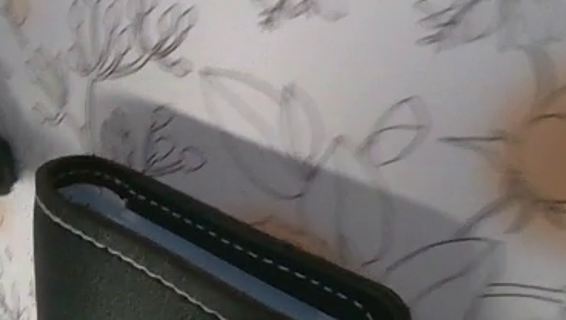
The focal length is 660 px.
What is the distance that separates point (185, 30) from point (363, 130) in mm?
36

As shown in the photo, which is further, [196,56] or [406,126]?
[196,56]

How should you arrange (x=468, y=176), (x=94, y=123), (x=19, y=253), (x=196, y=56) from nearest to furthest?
(x=468, y=176) → (x=196, y=56) → (x=94, y=123) → (x=19, y=253)

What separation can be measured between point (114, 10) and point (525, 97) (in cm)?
7.4

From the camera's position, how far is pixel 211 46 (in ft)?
0.342

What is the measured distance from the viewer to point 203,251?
104 millimetres

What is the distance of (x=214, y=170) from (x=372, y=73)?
3.5 cm

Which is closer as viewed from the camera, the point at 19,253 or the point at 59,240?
the point at 59,240

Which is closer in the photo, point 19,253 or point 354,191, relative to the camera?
point 354,191

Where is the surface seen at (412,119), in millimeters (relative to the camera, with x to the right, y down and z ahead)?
(16, -5, 84)

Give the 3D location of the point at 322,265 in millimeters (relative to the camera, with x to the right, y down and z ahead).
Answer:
(6, 15, 96)

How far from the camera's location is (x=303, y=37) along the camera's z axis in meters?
0.093

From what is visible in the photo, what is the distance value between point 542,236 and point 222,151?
0.051 m

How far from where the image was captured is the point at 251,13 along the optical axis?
98mm

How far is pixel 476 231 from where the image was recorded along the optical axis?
3.21 inches

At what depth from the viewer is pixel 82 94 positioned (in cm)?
13.0

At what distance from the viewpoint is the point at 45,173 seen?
0.119 m

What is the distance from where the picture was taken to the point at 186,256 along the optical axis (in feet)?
0.333

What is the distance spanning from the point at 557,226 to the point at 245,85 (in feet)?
0.161

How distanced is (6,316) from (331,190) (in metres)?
0.119

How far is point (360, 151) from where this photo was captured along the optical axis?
9.0 cm

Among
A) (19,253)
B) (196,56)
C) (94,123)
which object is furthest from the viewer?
(19,253)

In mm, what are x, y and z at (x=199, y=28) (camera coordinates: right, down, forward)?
(-13, -21, 105)
